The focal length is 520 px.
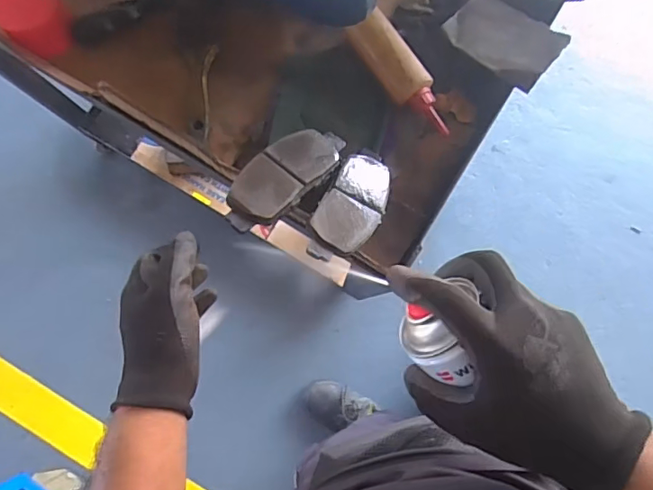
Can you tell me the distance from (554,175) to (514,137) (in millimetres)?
162

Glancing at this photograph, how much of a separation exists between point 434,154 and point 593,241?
0.895 meters

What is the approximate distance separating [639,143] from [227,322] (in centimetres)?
129.4

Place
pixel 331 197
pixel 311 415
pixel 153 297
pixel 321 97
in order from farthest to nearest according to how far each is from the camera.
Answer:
1. pixel 311 415
2. pixel 321 97
3. pixel 331 197
4. pixel 153 297

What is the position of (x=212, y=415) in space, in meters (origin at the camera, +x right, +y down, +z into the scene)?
(-0.290, 0.434, 1.326)

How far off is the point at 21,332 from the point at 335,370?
33.09 inches

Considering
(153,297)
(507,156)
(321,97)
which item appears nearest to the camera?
(153,297)

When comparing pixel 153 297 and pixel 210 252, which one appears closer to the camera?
pixel 153 297

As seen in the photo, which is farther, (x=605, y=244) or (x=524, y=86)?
(x=605, y=244)

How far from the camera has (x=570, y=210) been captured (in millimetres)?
1305

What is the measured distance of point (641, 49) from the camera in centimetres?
147.1

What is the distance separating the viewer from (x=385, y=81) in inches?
20.86

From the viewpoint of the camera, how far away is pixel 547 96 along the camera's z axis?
1.370 m

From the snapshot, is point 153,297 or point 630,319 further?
point 630,319

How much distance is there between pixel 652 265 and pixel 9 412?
164.8 cm

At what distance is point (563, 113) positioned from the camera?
4.570 feet

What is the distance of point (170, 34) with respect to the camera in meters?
0.554

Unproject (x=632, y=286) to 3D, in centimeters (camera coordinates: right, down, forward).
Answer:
(77.2, 10.6, 126.8)

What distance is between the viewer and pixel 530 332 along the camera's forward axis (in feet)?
0.955

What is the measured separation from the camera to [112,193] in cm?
140.4

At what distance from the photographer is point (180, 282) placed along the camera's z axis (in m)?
0.413

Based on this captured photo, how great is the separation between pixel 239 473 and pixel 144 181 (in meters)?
0.788

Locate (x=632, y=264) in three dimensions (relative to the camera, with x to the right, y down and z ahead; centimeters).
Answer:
(77.7, 4.9, 127.7)
